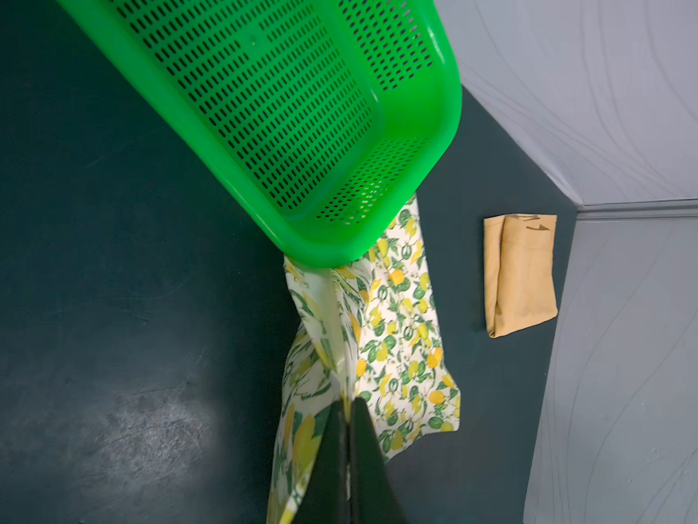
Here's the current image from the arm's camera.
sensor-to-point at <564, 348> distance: 68.4 cm
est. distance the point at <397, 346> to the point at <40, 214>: 35.3 cm
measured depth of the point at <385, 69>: 32.8 cm
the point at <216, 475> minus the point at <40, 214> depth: 8.0 cm
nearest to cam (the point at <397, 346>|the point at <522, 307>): the point at <397, 346>
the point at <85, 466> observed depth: 23.9 cm
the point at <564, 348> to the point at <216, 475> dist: 74.0 cm
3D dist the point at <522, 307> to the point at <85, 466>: 60.2 cm
